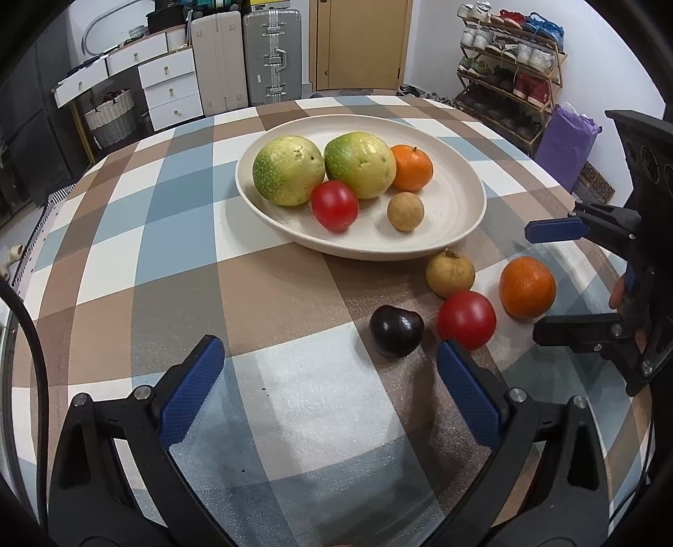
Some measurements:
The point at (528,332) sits 14.5 cm from the camera.
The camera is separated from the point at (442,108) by 45.6 cm.
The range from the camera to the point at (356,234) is 19.5 cm.
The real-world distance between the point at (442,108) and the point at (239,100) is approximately 153.4 cm.
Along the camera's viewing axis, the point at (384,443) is 10.8 cm out.
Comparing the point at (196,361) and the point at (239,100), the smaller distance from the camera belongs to the point at (196,361).
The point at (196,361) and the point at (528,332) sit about 20.9 cm from each other.
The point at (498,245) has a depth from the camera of 20.0 cm.
